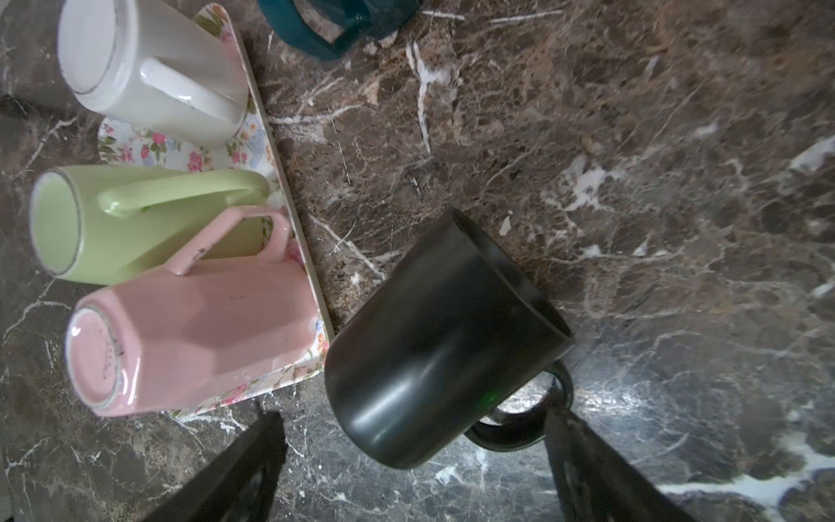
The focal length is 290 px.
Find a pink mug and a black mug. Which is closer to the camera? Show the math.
Pink mug: at (178, 334), depth ≈ 13.7 cm
Black mug: at (456, 330), depth ≈ 11.4 cm
Comparison: 11.4 < 13.7
Answer: black mug
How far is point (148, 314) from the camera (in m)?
0.13
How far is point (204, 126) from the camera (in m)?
0.23
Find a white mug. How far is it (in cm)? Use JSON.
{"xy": [149, 71], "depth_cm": 18.1}
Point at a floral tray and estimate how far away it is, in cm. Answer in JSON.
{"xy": [128, 145], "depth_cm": 31.1}
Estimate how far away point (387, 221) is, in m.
0.21
